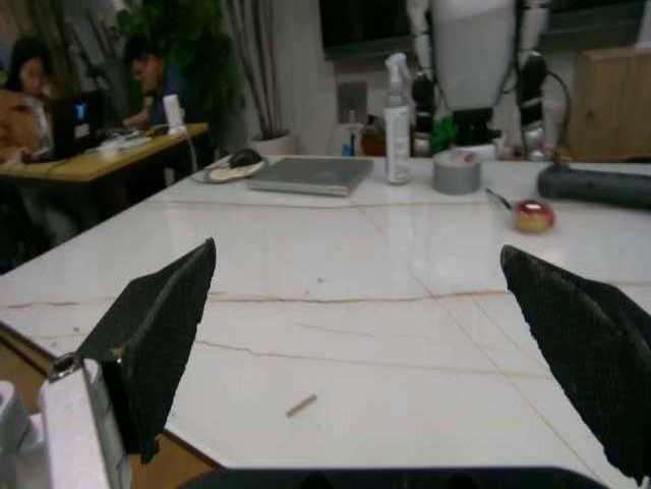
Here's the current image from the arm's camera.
**Question:** What depth does the camera see point (610, 130) at (cm)? Use a full sentence.
**Answer:** The camera is separated from point (610, 130) by 172.0 cm.

**Question:** Is it the case that the small stick located at (301, 406) is closer to the camera than point (37, 221)?
**Answer:** Yes

**Question:** Find the depth of point (401, 23). Measure in cm. Use a full sentence.
**Answer:** Relative to the camera, point (401, 23) sits at a depth of 220.0 cm.

**Question:** Figure out the depth difference between point (285, 323) and the closer point (228, 430)
Measure in cm. Use a full sentence.
**Answer:** In this image, point (285, 323) is behind point (228, 430) by roughly 11.7 cm.

**Question:** Determine whether point (512, 225) is positioned farther from the camera than point (622, 60).
**Answer:** No

